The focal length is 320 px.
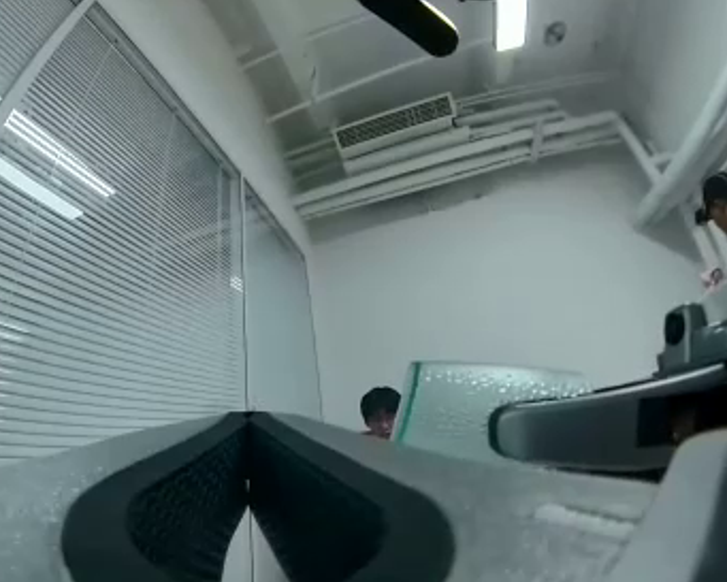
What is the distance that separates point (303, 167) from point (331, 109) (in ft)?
1.819

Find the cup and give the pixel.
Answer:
(495, 389)

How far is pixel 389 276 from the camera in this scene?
8.577 feet

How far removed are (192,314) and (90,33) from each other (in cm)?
99.6

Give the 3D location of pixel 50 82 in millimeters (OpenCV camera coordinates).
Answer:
(-722, -517, 433)

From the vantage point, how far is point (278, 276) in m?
1.799

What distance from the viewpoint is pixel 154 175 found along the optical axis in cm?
83.1

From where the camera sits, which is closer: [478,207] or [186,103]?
[186,103]

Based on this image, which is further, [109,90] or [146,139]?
[146,139]

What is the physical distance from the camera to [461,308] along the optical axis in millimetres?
2450

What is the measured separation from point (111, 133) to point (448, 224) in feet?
8.143

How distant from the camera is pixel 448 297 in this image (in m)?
2.490

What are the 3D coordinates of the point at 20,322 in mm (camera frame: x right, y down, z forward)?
(-589, 76, 358)

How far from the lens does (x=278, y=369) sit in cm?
152.7

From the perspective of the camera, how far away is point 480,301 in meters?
2.450

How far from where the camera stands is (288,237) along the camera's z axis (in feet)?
7.123

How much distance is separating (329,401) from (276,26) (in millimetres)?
2588

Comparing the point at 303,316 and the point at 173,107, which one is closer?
the point at 173,107
